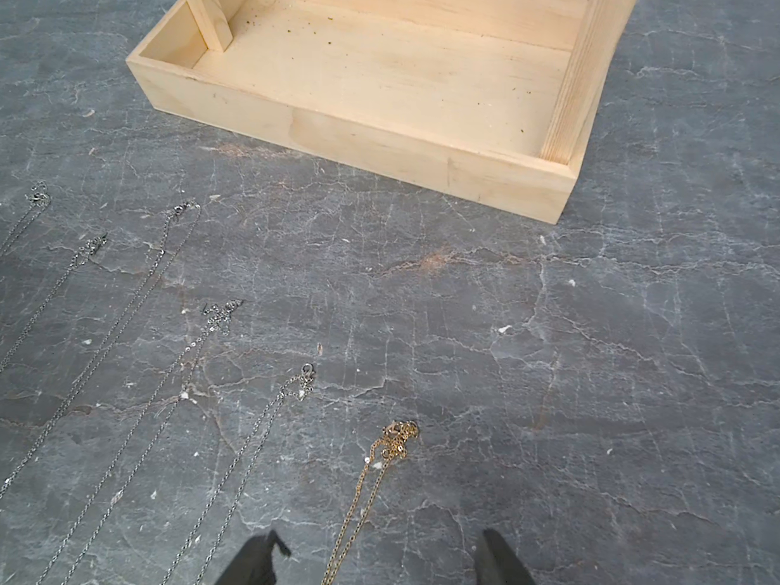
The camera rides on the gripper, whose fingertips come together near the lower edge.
The post at (617, 8) sits on which side of the fingers, left or right? -> right
Lateral offset direction of the jewelry display stand at (427, 74) relative to the TCP: left or right? -> right
How far does the arm still need to advance before the fingertips are even with the post at (617, 8), in cm? No need to be exact. Just the number. -> 15
Do the fingers need to come up or go down in the wrist cam's view to aim at the jewelry display stand at (427, 74)? -> up
How far forward until the jaws are level with the jewelry display stand at (427, 74), in cm? No need to be exact. Just the number. -> 30
